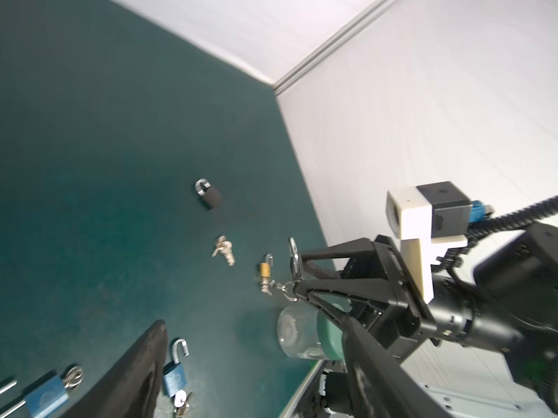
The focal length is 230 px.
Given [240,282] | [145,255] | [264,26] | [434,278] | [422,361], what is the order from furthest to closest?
[422,361] > [264,26] > [240,282] > [145,255] > [434,278]

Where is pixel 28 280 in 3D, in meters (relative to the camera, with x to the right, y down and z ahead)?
(-0.238, 0.064, 0.200)

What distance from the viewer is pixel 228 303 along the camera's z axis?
38.4cm

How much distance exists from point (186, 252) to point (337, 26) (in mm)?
711

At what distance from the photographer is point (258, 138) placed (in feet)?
2.011

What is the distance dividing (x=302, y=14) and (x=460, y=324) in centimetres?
66.3

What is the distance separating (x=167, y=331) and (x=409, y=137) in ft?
2.403

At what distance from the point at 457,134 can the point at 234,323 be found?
0.650 meters

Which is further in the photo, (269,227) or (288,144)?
(288,144)

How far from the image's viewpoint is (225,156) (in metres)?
0.485

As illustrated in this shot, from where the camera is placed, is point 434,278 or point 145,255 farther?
point 145,255

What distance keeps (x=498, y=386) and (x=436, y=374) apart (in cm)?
11.7

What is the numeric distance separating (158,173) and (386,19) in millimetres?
714

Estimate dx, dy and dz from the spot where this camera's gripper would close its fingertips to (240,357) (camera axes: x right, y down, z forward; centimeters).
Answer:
(-5.1, 17.2, 27.9)

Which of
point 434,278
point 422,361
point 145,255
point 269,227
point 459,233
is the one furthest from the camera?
point 422,361

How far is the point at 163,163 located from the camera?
0.357m

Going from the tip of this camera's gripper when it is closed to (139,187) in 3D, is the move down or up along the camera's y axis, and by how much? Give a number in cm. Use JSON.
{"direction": "up", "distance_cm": 7.7}

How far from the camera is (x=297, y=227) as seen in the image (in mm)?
632

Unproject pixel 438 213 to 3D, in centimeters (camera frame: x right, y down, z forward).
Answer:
(11.0, 0.3, 17.9)

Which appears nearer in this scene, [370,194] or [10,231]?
[10,231]

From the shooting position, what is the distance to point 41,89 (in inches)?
9.66

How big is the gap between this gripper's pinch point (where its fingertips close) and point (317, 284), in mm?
132

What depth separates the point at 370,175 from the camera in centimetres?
72.4

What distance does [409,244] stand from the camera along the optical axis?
0.205 metres

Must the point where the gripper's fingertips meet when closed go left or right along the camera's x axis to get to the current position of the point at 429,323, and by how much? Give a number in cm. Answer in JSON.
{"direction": "right", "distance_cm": 12.4}

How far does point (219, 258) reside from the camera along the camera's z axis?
39.5 centimetres

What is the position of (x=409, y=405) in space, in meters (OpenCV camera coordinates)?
(0.034, 0.049, 0.069)
